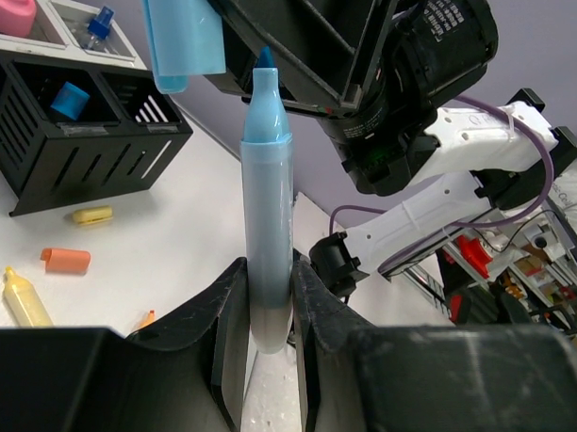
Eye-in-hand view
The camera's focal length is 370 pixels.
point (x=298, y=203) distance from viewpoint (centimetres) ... 83
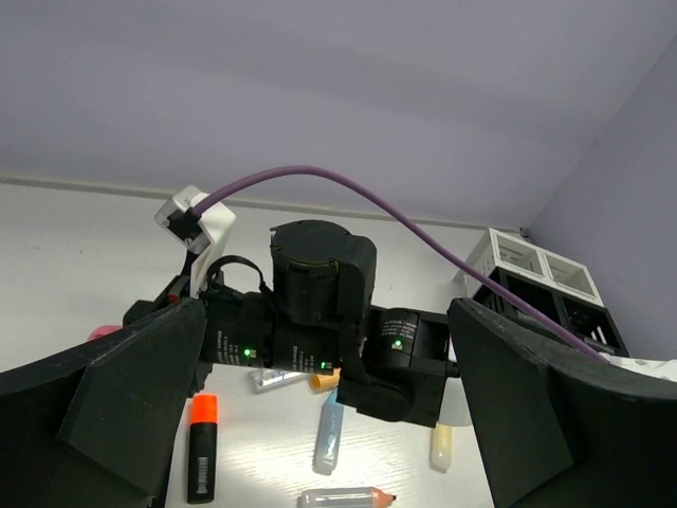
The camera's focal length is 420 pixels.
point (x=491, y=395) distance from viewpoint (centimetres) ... 11
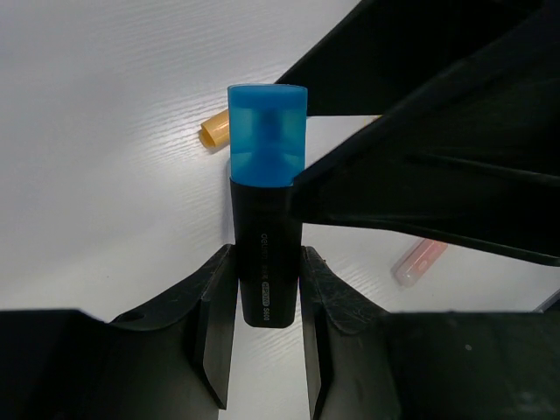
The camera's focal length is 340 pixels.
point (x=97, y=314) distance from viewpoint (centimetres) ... 26
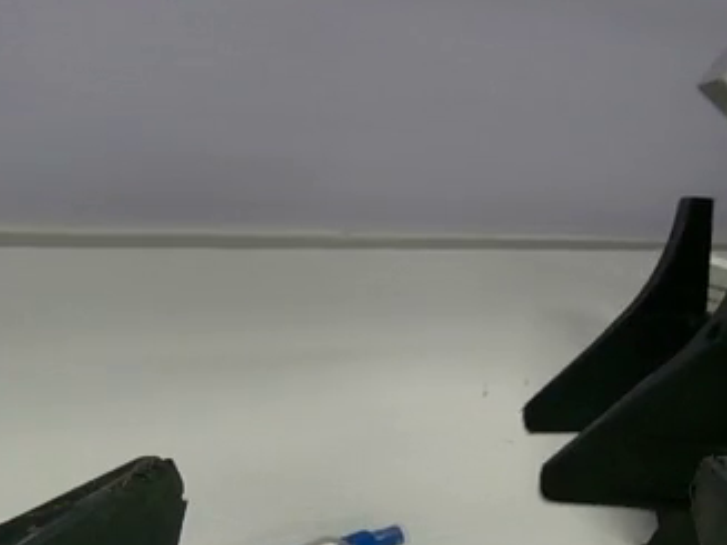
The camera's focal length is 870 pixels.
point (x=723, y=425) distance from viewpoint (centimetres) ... 27
